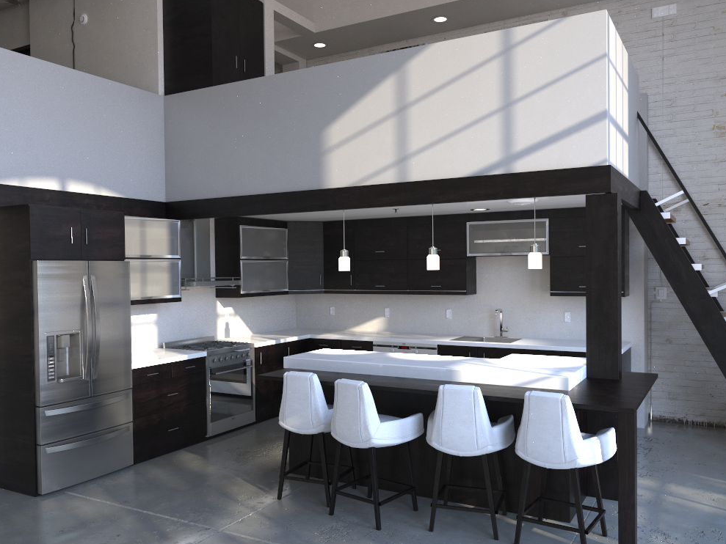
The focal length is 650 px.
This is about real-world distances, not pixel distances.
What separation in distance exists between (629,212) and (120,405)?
4937mm

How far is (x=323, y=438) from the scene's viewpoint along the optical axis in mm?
4604

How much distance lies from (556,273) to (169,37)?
4713 mm

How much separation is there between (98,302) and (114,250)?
0.49m

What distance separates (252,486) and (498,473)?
191cm

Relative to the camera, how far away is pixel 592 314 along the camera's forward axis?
15.4 feet

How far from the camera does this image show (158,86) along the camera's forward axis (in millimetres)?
6772

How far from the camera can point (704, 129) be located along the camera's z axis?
676 cm

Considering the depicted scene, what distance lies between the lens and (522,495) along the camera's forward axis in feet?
12.8

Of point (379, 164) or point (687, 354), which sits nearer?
point (379, 164)

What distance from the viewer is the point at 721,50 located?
6678 mm

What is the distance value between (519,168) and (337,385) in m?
2.15

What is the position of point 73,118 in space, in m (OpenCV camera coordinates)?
(-2.59, -1.38, 5.84)

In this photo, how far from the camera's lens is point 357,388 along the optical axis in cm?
421

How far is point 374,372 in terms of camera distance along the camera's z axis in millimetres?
4933

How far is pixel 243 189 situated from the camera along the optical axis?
6268 millimetres

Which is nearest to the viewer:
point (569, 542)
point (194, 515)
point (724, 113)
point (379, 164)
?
point (569, 542)

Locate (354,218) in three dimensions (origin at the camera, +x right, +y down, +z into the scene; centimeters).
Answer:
(-10, -64, 777)

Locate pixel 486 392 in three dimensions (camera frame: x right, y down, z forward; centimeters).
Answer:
(79, 78, 419)

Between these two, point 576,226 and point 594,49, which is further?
point 576,226

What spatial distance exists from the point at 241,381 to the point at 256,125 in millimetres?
2632

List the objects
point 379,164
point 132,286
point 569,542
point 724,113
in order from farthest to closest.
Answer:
1. point 724,113
2. point 132,286
3. point 379,164
4. point 569,542

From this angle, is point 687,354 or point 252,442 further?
point 687,354
